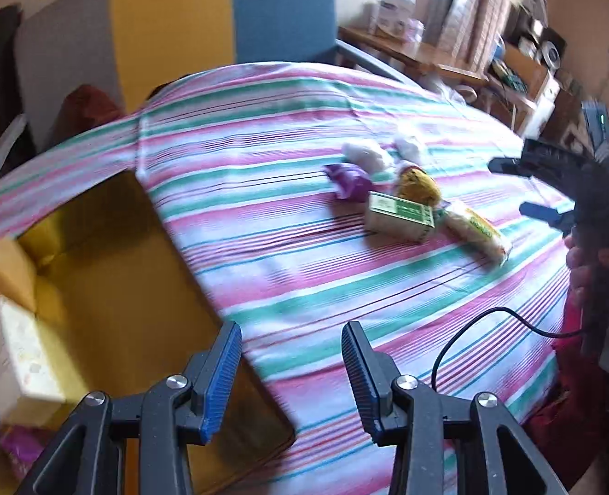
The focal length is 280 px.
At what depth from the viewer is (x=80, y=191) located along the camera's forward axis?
0.28 metres

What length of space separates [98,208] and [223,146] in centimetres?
18.4

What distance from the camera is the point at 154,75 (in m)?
0.67

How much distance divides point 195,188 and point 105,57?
2.436 feet

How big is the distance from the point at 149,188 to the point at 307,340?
254 mm

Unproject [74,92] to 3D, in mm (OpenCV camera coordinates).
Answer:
(-708, -491, 559)

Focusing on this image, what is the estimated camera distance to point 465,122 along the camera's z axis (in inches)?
21.23

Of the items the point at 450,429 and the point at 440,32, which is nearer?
the point at 450,429

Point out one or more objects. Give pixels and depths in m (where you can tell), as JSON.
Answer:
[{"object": "snack packet", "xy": [477, 228], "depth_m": 0.287}, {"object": "cream carton", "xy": [21, 355]}, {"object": "yellow block", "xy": [9, 272]}, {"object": "purple wrapper", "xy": [350, 180], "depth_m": 0.297}, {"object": "golden box", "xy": [122, 276], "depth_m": 0.222}, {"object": "green-and-cream box", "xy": [398, 214], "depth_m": 0.275}]

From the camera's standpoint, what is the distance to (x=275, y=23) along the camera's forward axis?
2.323ft

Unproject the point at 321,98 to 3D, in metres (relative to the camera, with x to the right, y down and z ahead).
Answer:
(0.032, -0.250, 0.430)

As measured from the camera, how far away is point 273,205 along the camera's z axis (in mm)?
299

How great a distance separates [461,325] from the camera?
0.24 meters

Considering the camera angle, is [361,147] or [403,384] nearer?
[403,384]

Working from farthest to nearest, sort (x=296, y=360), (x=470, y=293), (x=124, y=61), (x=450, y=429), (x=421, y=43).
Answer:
(x=421, y=43), (x=124, y=61), (x=470, y=293), (x=296, y=360), (x=450, y=429)

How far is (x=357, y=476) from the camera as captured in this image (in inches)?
5.89

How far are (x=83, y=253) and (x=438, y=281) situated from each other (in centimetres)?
37.2

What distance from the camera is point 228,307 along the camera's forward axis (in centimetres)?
22.0
